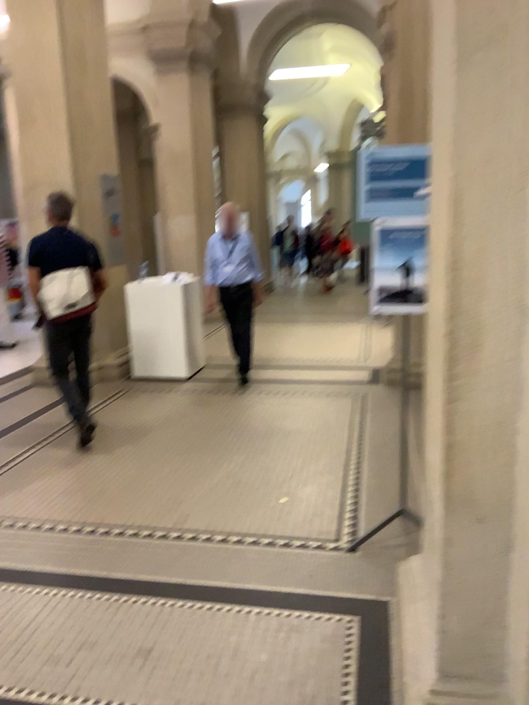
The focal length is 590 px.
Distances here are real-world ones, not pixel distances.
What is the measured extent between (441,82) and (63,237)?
10.8 feet

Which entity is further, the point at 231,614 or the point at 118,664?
the point at 231,614

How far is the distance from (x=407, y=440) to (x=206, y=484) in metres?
1.42

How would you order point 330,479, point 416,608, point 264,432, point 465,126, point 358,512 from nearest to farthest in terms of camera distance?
point 465,126 < point 416,608 < point 358,512 < point 330,479 < point 264,432

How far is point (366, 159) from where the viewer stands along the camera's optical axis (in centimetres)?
256

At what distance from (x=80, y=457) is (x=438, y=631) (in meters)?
2.96

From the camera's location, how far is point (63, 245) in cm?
411

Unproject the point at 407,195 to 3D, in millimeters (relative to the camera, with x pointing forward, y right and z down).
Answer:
(2551, 616, -671)

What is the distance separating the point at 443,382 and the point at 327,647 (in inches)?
45.9

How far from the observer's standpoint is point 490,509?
4.85ft

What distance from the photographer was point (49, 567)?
106 inches

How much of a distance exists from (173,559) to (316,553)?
657mm

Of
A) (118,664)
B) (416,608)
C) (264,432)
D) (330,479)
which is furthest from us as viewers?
(264,432)

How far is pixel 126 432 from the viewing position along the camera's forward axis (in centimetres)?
446

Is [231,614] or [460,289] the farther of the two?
[231,614]

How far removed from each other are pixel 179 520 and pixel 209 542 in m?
0.30

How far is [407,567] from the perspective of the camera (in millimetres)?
2129

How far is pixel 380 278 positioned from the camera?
8.65 ft

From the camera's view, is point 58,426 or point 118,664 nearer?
point 118,664

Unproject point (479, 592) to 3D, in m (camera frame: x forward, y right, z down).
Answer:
(1.53, 0.56, 0.63)

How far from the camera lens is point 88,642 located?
2.19m

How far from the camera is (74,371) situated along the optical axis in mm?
4246

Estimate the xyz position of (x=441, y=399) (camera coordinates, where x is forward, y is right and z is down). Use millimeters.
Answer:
(1556, 463, 129)
